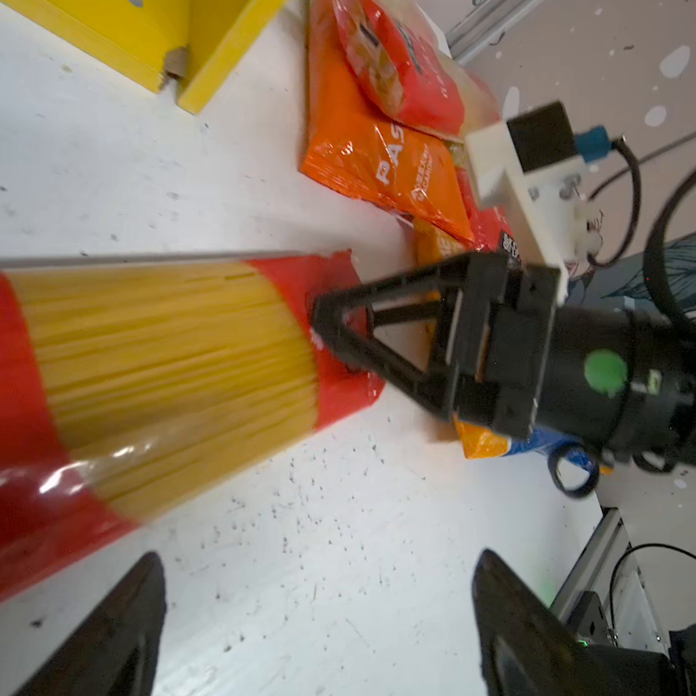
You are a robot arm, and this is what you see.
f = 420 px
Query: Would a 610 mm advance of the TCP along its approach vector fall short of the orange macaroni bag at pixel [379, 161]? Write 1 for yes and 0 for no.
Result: 0
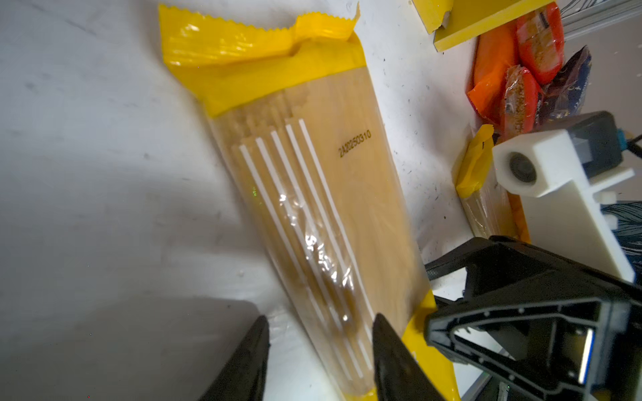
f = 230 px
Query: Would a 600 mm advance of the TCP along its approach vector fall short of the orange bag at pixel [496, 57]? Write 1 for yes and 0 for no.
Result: 0
